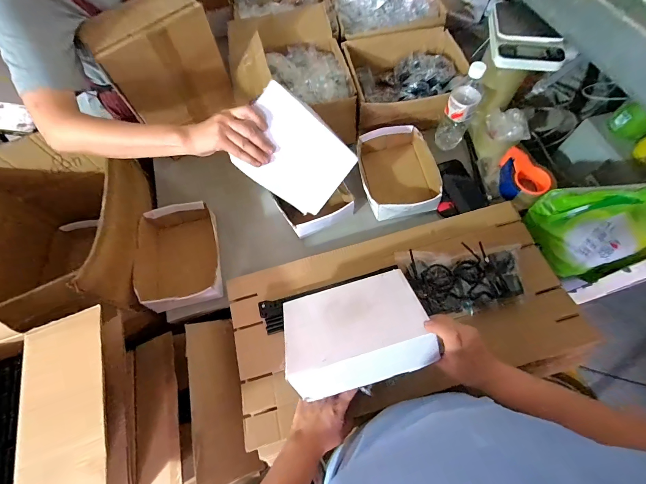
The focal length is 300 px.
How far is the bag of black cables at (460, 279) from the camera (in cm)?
59.3
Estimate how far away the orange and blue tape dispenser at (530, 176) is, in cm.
73.9
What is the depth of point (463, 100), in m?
0.714
